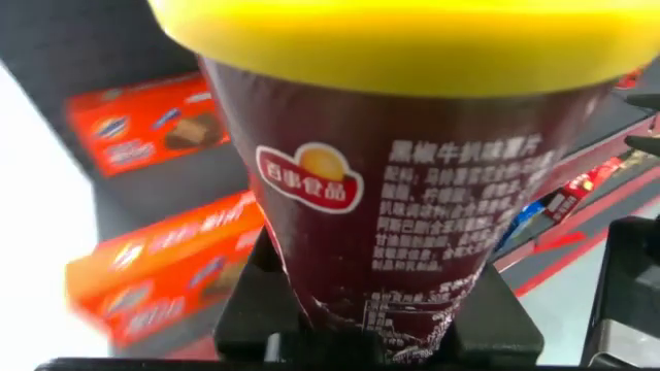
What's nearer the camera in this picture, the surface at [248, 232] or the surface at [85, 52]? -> the surface at [248, 232]
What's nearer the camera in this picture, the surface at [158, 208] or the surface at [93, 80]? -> the surface at [93, 80]
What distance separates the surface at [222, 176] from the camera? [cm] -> 44.7 cm
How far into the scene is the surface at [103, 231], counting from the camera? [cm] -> 39.4 cm
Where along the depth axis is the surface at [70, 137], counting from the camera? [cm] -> 37.4 cm
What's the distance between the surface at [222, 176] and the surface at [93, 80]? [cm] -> 17.1 cm
